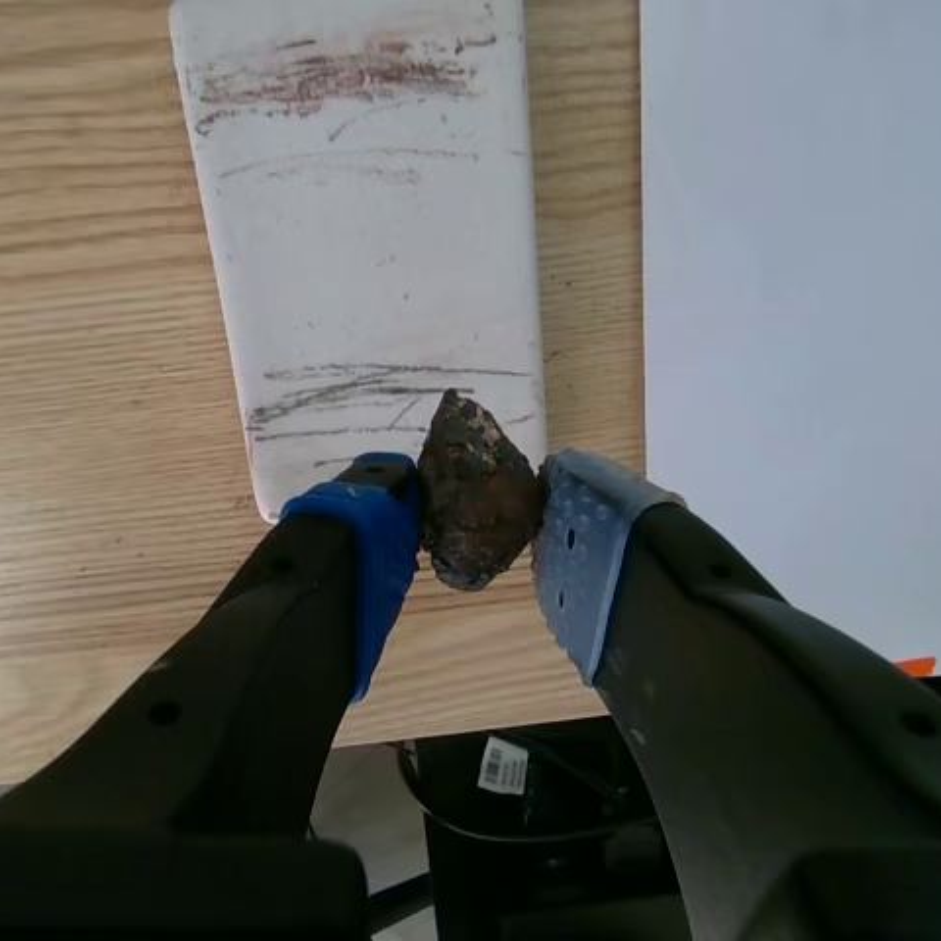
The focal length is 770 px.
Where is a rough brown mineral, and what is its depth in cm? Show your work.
Pixel: (477, 485)
Edge pixels: (476, 403), (485, 585)
Apparent span = sqrt((485 - 476)^2 + (585 - 403)^2) = 182 px
Real span: about 3.2 cm
Depth = focal length * real span / apparent span = 770 * 3.2 / 182 = 13.5 cm
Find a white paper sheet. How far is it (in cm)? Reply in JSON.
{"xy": [836, 161], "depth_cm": 14.9}
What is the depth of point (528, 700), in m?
0.190
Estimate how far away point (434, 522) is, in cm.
13.2
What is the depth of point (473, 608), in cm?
18.0
